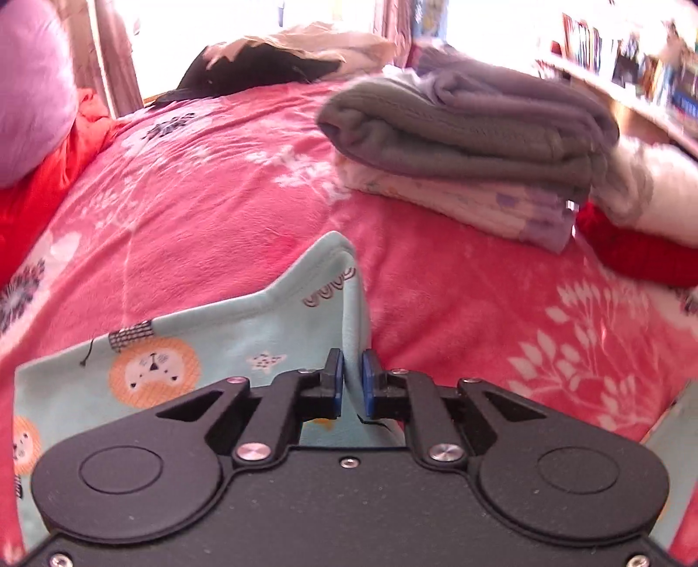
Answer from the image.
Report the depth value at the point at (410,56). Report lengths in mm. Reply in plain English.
The z-distance from the camera to the point at (410,56) is 1629 millimeters.
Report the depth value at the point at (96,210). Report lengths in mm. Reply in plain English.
The z-distance from the camera to the point at (96,210) is 323 millimeters.
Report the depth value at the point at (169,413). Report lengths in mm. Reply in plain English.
The z-distance from the camera to the point at (169,413) is 71 millimeters.
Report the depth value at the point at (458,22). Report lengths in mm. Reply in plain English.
The z-distance from the camera to the point at (458,22) is 1232 millimeters.
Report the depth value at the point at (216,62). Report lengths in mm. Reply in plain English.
The z-distance from the camera to the point at (216,62) is 594 millimeters.
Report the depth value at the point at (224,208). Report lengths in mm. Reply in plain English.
The z-distance from the camera to the point at (224,208) is 300 millimeters.
